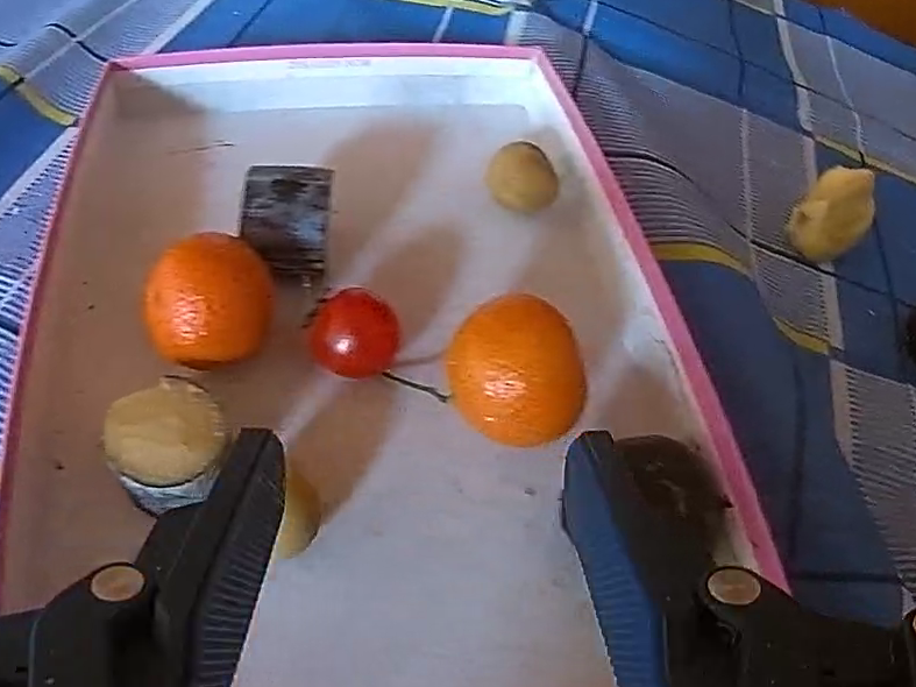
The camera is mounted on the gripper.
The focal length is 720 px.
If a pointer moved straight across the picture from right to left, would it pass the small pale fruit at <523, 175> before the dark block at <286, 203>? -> yes
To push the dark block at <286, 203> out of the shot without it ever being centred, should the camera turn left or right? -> right
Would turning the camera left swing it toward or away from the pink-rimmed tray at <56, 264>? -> toward
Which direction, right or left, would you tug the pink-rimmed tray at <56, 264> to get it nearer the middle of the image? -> right
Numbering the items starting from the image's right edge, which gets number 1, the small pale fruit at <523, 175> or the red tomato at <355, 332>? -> the small pale fruit
